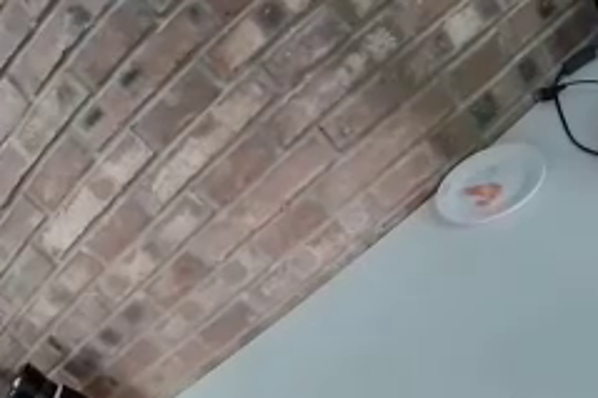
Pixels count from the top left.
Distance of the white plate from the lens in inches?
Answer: Roughly 17.3 inches from the viewpoint.
